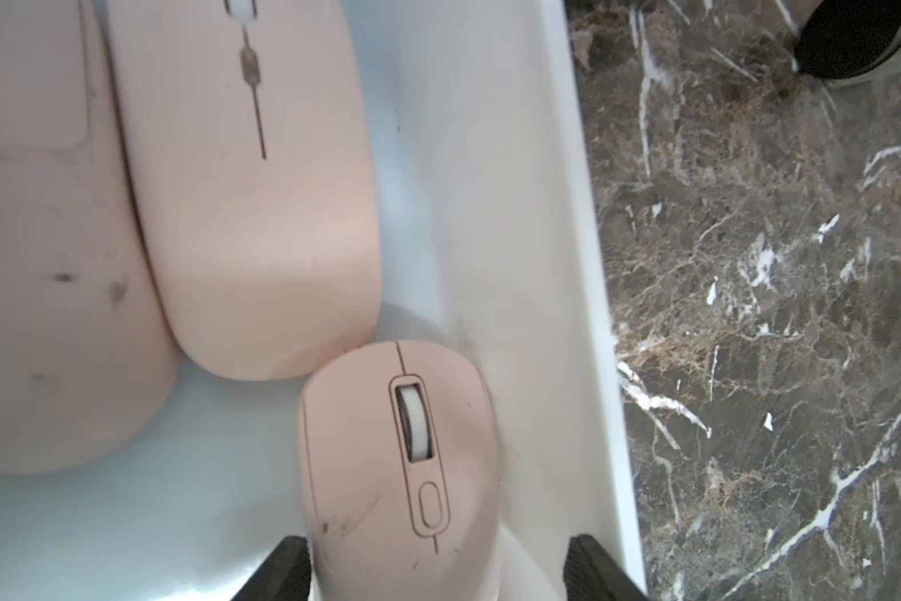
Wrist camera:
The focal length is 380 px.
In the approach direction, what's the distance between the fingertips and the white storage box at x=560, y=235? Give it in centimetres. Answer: Estimated 2.3 centimetres.
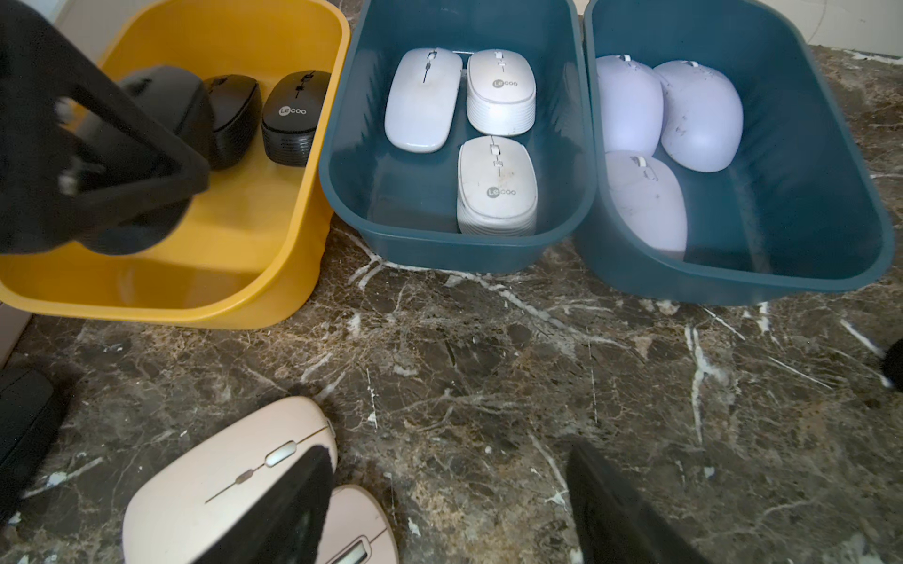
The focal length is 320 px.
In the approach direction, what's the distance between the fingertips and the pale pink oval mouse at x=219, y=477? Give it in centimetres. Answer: Estimated 4.0 centimetres.
